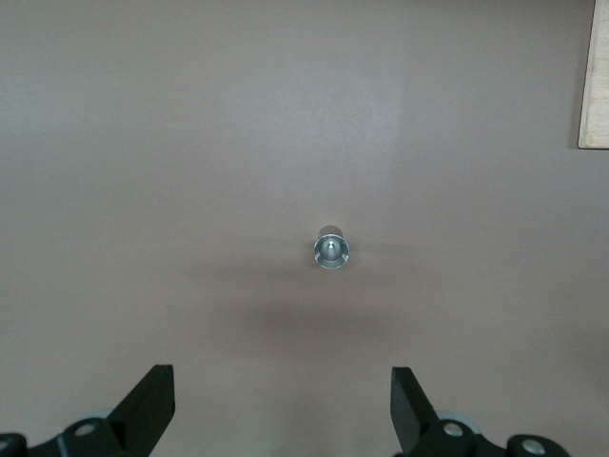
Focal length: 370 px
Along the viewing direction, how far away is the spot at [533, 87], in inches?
22.0 inches or so.

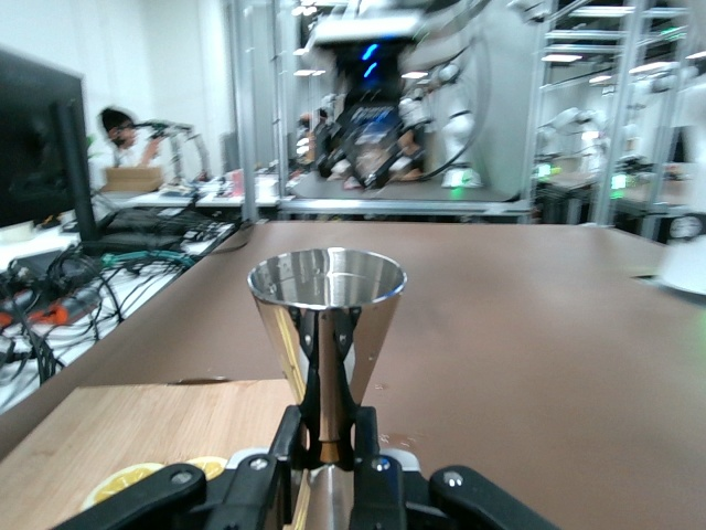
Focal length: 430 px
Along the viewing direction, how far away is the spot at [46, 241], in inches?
46.0 inches or so.

